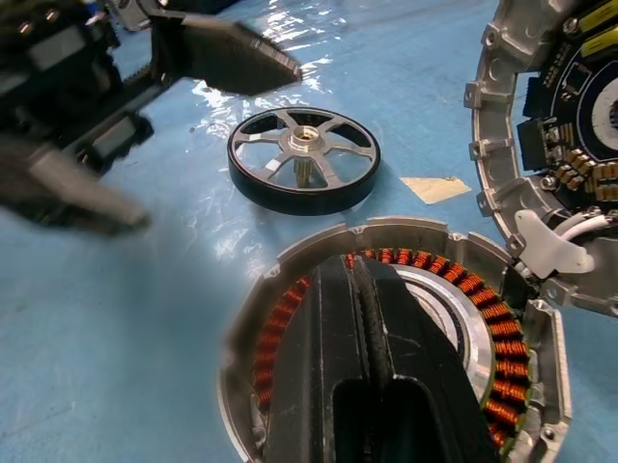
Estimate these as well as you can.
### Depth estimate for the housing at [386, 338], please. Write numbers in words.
Six centimetres

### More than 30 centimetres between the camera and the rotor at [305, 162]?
Nope

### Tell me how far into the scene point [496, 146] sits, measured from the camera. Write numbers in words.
Eleven centimetres

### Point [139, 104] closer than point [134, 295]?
Yep

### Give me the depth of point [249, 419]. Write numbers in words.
Eleven centimetres

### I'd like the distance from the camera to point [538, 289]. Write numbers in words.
Ten centimetres

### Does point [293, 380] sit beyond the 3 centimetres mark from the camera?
Yep

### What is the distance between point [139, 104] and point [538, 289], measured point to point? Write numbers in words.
Sixteen centimetres

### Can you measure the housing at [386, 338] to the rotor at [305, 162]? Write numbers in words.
Fifteen centimetres

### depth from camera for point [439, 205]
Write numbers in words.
Nineteen centimetres

